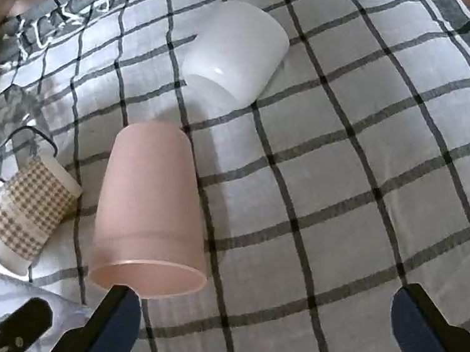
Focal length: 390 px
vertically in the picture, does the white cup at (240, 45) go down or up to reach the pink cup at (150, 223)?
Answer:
down
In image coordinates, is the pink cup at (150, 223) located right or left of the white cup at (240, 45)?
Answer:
left
